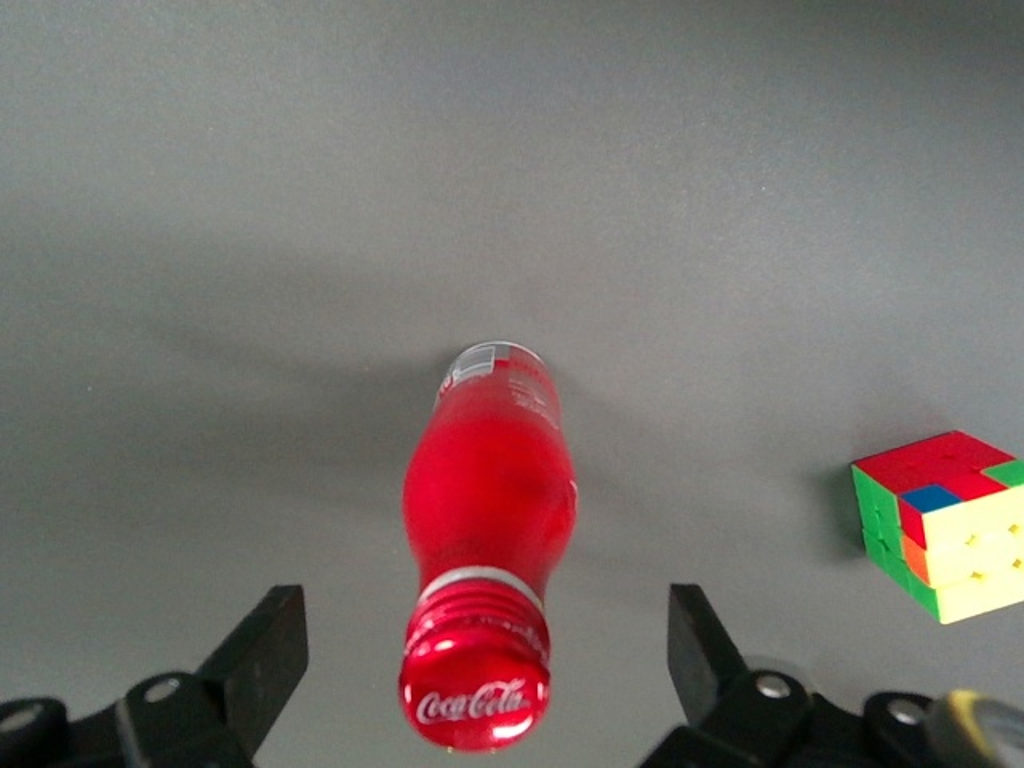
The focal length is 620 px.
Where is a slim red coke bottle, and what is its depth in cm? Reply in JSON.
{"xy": [485, 546], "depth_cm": 13.7}
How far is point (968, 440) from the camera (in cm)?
29.8
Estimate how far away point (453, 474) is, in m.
0.164
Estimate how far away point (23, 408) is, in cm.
28.6
